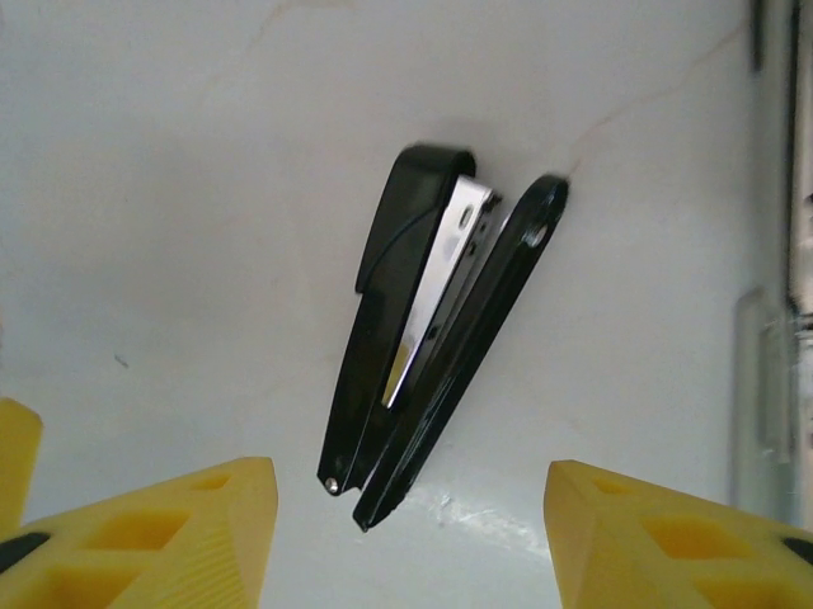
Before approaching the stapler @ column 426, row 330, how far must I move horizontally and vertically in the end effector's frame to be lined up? Right 6 mm / down 22 mm
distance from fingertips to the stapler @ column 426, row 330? Roughly 99 mm
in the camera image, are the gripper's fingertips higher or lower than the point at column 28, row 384 Lower
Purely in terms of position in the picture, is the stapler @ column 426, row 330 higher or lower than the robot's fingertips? Higher
